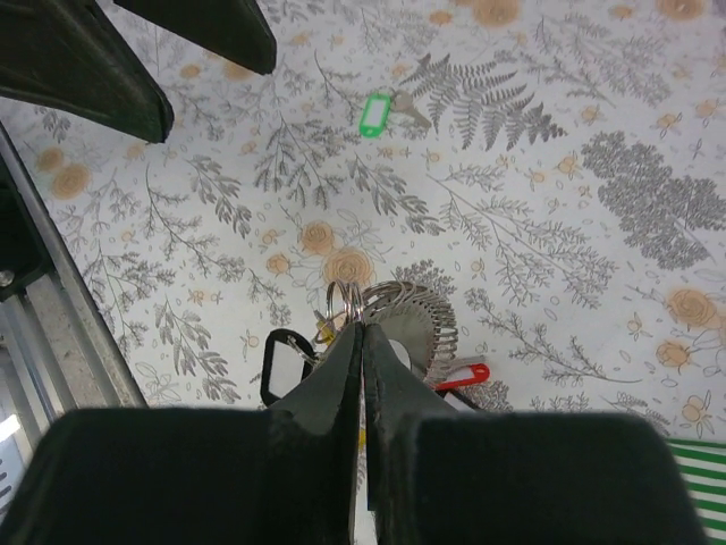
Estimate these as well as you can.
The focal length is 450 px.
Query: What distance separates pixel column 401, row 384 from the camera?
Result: 0.092 meters
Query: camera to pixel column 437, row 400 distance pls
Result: 0.082 meters
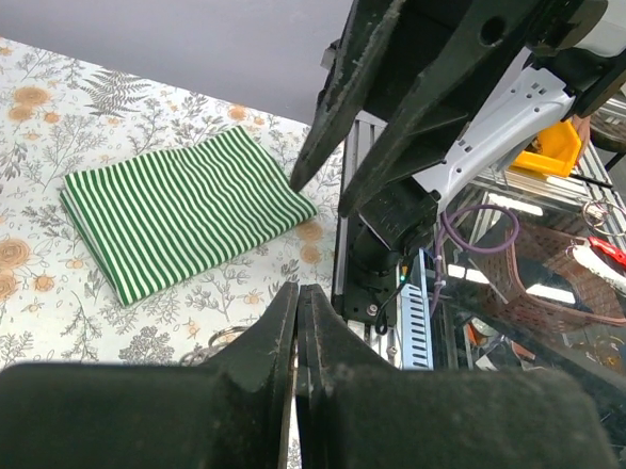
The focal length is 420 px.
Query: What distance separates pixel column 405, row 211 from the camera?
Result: 0.451 meters
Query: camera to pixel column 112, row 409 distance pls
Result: 0.031 meters
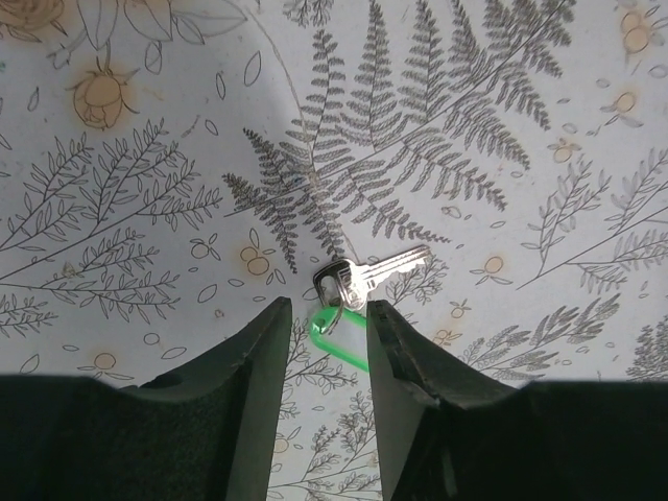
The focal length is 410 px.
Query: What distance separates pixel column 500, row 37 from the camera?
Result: 0.157 meters
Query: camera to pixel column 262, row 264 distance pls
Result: 0.170 meters
